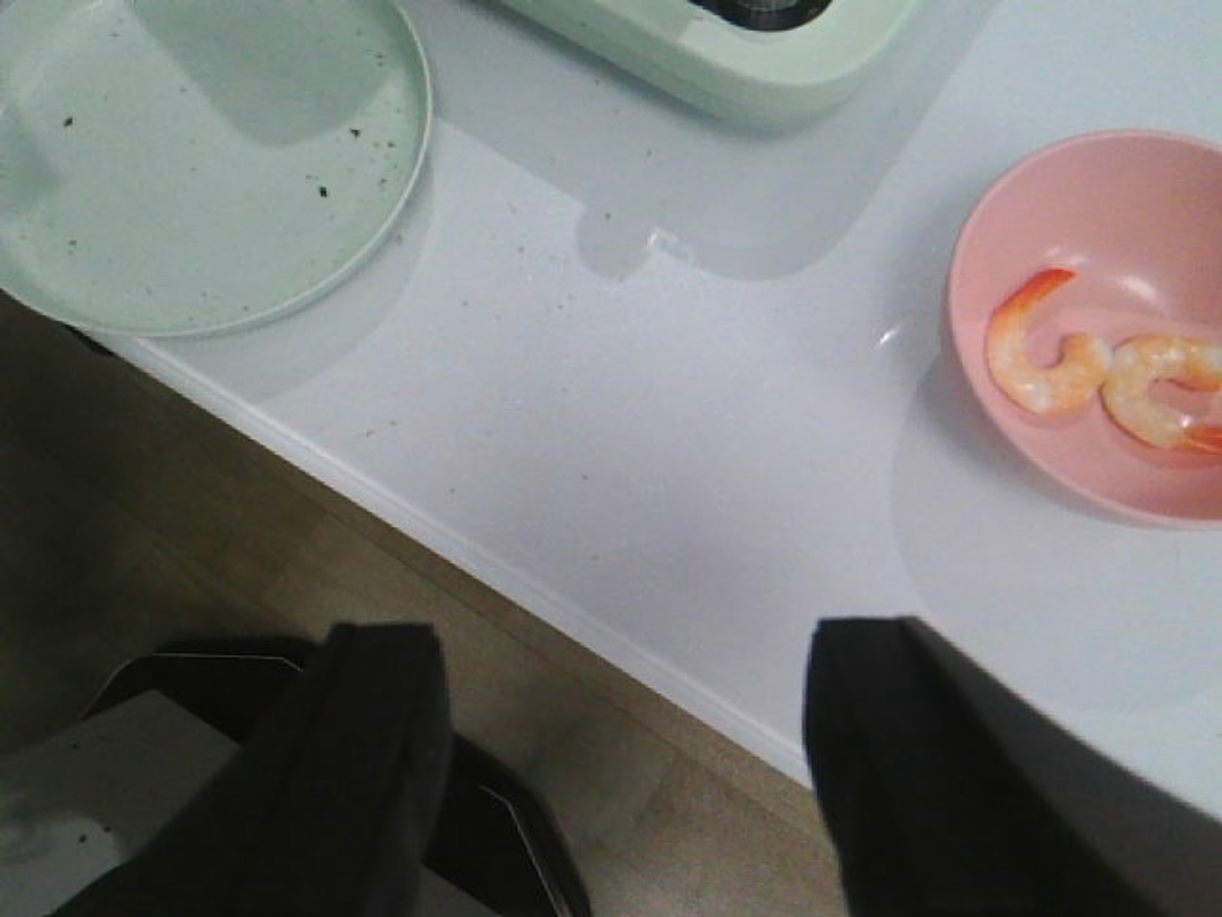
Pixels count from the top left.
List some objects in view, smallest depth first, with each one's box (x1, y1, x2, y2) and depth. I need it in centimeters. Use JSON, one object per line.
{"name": "light green appliance", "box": [500, 0, 922, 126], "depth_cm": 32.4}
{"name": "pink bowl", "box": [947, 130, 1222, 527], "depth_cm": 33.3}
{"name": "shrimp", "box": [985, 267, 1111, 415], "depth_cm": 33.5}
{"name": "shrimp", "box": [1102, 334, 1222, 455], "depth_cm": 33.8}
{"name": "light green plate", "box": [0, 0, 432, 336], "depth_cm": 37.3}

